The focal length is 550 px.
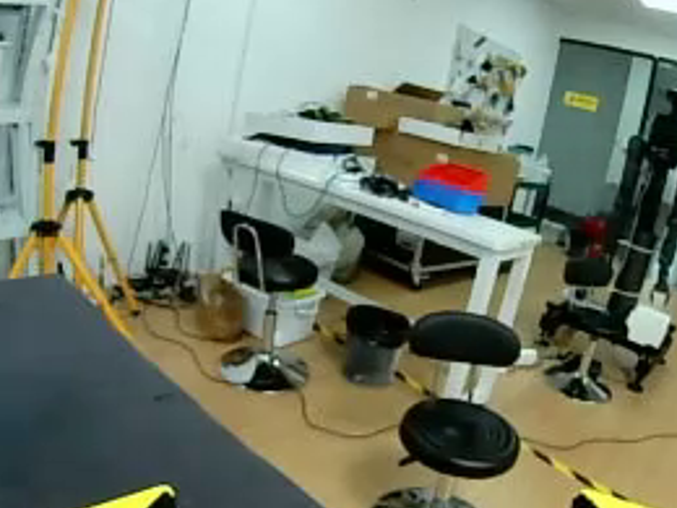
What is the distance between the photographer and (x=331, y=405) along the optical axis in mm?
2013

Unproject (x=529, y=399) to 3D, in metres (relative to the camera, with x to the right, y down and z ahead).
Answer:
(0.852, 0.642, 2.281)

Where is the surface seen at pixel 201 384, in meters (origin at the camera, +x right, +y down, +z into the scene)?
(-0.527, 0.486, 2.011)

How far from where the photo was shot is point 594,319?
96.80 inches

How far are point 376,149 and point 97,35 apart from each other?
1.890 m

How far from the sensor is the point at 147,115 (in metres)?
2.509

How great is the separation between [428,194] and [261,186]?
121.4 cm

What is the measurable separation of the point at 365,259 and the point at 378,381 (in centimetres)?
158.8

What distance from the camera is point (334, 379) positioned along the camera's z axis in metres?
2.216

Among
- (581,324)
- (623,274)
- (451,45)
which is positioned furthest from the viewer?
(451,45)

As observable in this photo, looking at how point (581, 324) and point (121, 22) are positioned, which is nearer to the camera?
point (121, 22)

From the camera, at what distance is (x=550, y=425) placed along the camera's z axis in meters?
2.075

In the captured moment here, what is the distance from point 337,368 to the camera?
7.539ft

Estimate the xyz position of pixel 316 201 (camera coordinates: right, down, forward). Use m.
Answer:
(-0.135, -0.316, 3.312)

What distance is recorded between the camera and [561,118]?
5.494 metres

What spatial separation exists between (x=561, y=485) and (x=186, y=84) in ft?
8.024

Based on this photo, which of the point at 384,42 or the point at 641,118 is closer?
the point at 384,42

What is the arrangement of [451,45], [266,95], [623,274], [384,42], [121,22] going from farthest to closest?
[451,45]
[384,42]
[266,95]
[623,274]
[121,22]

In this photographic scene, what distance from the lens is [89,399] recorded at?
0.541 metres

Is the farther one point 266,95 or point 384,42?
point 384,42

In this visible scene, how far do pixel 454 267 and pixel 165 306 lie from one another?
2.018m

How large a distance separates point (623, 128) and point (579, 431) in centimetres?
406.0

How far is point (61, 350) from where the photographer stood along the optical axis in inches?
24.67
